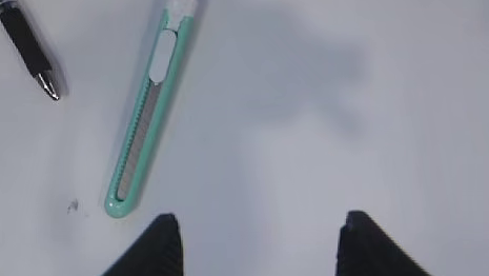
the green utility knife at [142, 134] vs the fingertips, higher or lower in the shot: Higher.
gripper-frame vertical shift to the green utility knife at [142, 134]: Down: 0.050 m.
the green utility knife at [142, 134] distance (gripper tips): 0.172 m.
